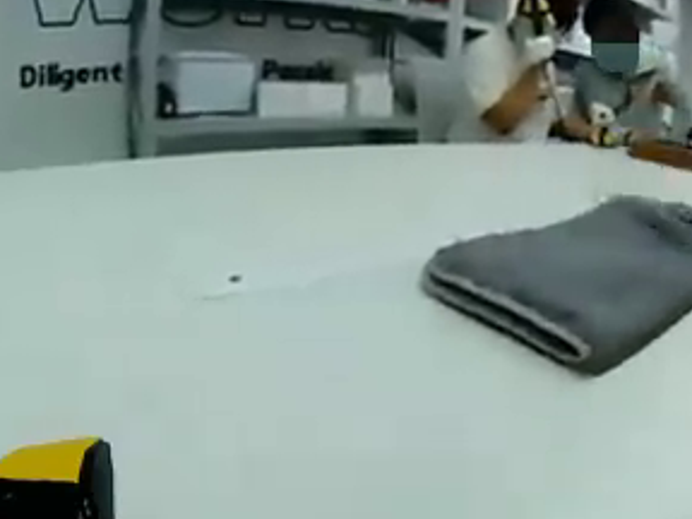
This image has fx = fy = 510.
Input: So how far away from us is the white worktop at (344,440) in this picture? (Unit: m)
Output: 0.219
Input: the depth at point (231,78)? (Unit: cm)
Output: 216.5
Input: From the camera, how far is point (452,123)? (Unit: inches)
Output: 64.5
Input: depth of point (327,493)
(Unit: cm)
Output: 18.8
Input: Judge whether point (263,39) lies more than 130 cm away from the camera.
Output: yep
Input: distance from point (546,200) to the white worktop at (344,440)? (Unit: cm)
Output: 57.0
